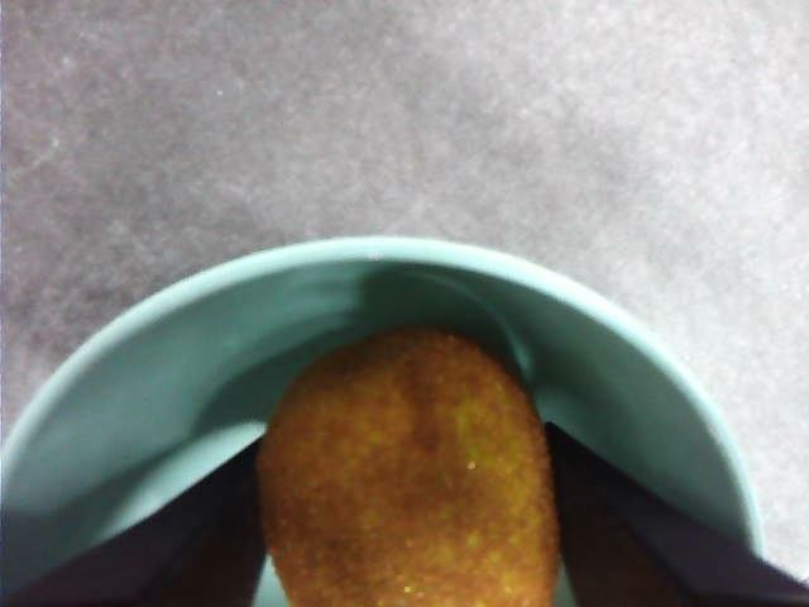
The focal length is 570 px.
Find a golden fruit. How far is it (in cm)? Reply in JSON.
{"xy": [406, 468], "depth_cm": 8.7}
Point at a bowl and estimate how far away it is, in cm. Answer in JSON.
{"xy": [379, 272], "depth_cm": 10.3}
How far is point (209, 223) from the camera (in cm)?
13.2
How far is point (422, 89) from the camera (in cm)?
12.7
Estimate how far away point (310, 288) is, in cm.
10.1
